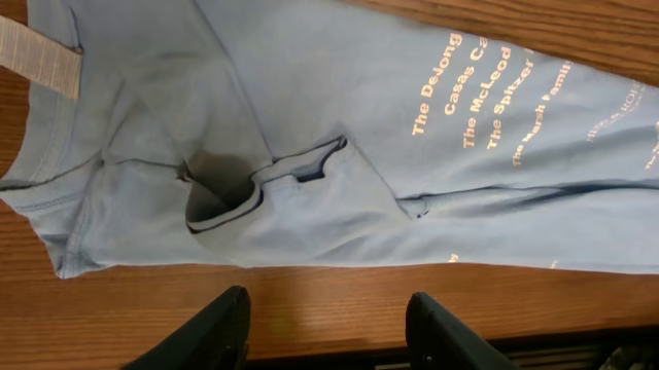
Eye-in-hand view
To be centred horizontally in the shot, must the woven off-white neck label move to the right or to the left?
right
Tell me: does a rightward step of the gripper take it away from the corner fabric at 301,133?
yep
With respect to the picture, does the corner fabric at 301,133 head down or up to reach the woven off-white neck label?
up
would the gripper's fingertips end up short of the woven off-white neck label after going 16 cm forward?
nope
